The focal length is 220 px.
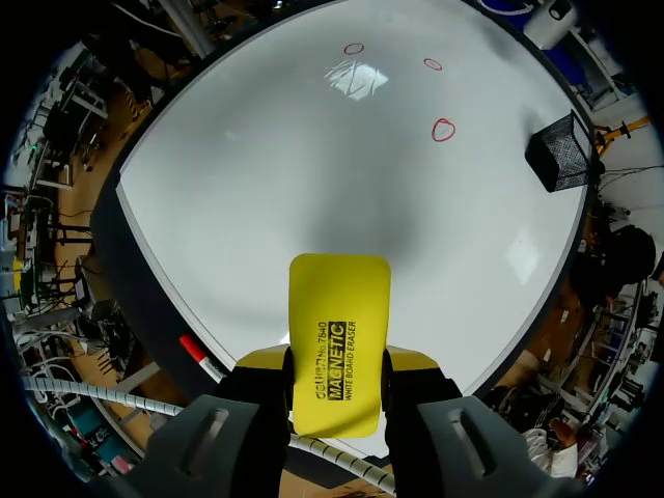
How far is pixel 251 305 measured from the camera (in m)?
0.20

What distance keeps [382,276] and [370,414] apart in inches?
2.81

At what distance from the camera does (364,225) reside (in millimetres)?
198

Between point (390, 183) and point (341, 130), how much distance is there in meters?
0.07

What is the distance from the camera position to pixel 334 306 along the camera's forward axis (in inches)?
3.69

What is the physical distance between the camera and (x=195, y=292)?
0.20 meters

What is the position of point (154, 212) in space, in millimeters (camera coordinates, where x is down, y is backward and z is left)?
(-52, -199, 230)

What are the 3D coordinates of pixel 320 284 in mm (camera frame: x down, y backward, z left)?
(14, -96, 8)

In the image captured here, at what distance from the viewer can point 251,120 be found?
196 mm

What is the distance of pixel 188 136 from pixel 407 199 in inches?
10.63

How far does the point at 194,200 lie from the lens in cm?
19.8

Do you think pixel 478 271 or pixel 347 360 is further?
pixel 478 271

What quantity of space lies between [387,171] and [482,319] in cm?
19.2

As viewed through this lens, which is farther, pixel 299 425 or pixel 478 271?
pixel 478 271

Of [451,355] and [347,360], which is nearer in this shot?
[347,360]

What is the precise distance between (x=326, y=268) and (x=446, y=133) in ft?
0.70

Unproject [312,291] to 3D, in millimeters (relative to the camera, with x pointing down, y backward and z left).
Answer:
(16, -95, 11)

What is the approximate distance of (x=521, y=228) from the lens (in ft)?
0.65

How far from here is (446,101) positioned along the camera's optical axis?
194 mm

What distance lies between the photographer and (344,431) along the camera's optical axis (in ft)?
0.28

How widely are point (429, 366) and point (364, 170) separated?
175 millimetres
